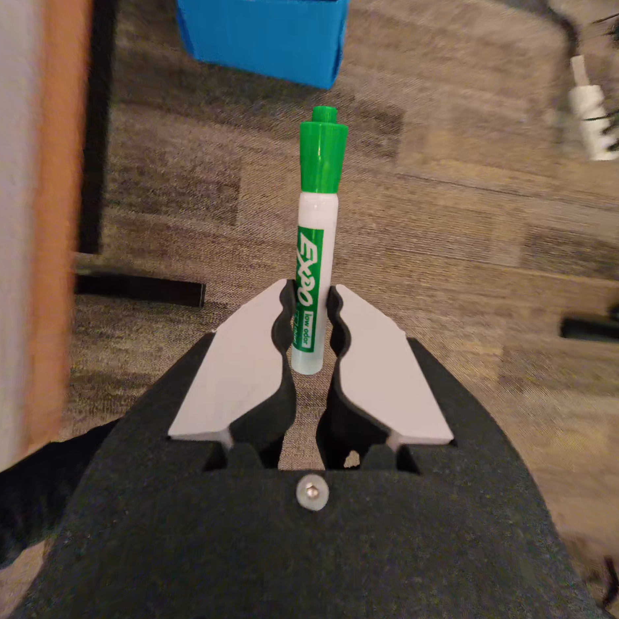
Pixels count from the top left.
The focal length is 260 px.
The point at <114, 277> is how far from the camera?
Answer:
808 millimeters.
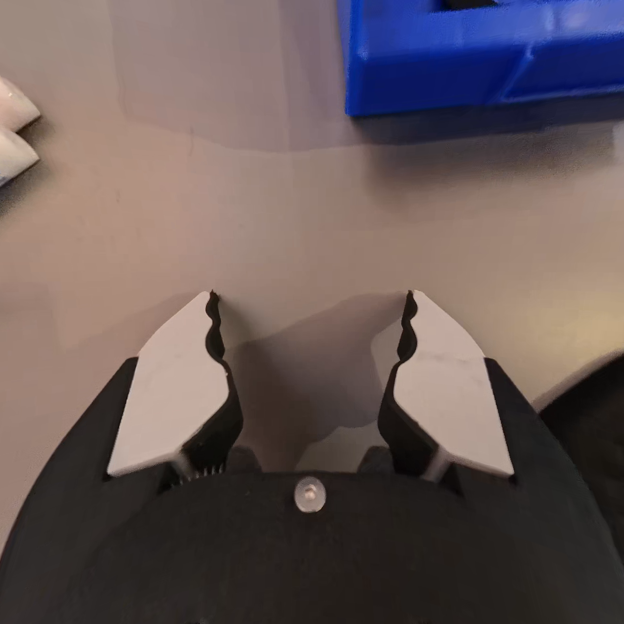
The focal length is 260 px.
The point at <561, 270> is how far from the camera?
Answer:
141 millimeters.
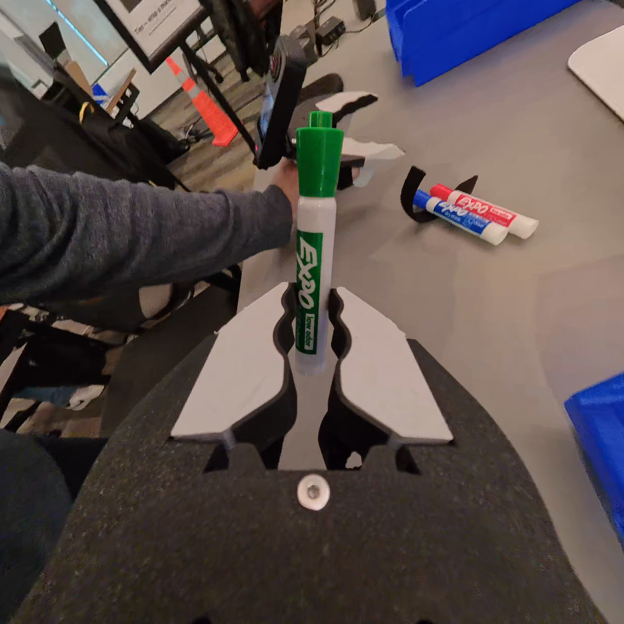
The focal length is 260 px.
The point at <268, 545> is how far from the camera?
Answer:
43 millimeters.
